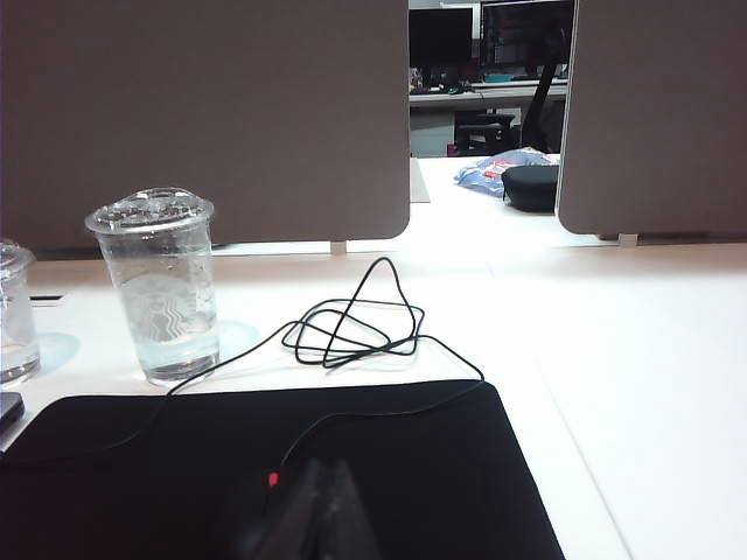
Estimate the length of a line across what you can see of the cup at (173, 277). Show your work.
Real span ≈ 16.0 cm
Edge pixels: (140, 192), (208, 367)
Apparent span = √((208 - 140)² + (367 - 192)²) = 188 px
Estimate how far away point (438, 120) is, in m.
3.47
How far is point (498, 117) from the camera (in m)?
3.19
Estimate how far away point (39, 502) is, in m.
0.33
